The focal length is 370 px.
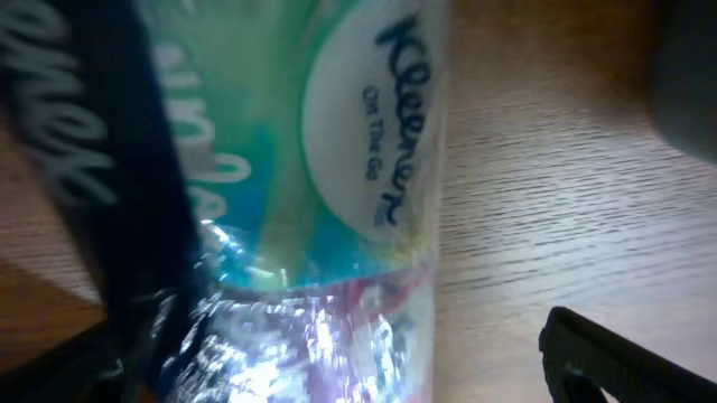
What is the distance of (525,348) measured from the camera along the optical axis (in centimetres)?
8.3

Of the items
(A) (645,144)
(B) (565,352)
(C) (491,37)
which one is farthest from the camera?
(A) (645,144)

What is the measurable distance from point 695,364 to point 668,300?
0.192 feet

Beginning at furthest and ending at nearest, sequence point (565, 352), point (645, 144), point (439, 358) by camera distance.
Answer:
point (439, 358) → point (645, 144) → point (565, 352)

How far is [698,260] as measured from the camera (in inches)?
6.00

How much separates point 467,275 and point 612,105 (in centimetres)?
7.8

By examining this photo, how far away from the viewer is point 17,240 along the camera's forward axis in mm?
122

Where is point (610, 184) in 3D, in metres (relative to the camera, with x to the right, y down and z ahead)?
(0.090, -0.006, 0.130)

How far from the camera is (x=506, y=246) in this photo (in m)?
0.140

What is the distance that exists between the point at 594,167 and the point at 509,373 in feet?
0.363

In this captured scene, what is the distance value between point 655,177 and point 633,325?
8.0 centimetres

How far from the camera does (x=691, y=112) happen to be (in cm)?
10.0

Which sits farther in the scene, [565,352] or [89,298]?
[89,298]

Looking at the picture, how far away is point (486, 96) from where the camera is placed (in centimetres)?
11.2

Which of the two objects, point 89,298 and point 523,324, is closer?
point 523,324

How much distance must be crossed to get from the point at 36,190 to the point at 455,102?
135mm

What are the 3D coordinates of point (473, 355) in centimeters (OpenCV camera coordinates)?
(5.3, 7.2, 17.0)

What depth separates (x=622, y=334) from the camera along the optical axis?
0.171 meters

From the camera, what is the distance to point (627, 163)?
0.416 feet

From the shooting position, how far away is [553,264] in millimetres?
146

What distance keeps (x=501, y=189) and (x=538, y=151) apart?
0.017 m

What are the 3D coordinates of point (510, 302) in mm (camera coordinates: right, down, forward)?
(64, 43, 155)

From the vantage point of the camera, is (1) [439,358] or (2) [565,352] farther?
(1) [439,358]
